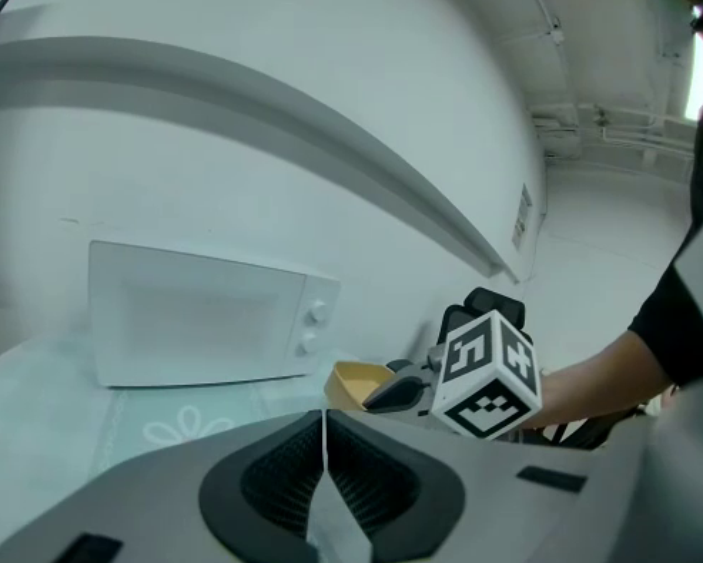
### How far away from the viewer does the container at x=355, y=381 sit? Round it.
roughly 37 centimetres

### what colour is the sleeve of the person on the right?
black

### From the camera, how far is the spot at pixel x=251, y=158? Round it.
roughly 60 centimetres

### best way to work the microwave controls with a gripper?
Grip the round knob from both sides and turn it gently without pushing the microwave back.

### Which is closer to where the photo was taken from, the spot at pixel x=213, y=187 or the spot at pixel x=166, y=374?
the spot at pixel x=166, y=374

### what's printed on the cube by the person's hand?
It has black and white square fiducial-style markers on its faces.

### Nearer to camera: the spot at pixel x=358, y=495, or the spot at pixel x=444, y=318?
the spot at pixel x=358, y=495

